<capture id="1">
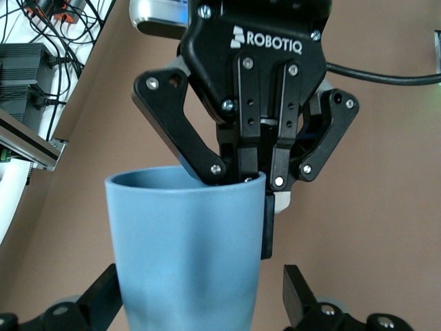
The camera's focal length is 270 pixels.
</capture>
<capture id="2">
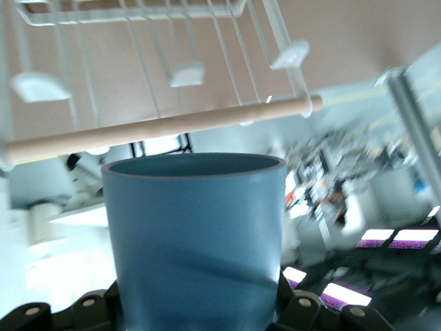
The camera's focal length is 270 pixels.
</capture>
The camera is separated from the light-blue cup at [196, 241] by 84mm.
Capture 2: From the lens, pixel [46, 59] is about 322mm away.
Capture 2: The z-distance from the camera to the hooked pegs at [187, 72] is 228mm.
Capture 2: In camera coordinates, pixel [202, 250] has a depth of 85mm.
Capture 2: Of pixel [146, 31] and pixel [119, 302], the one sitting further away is pixel [146, 31].
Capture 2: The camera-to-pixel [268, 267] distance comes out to 101mm.
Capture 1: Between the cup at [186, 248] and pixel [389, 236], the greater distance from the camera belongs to pixel [389, 236].
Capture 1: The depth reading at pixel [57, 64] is 659mm.
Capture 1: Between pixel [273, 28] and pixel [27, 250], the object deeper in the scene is pixel [27, 250].
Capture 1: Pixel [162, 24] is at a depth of 187mm.
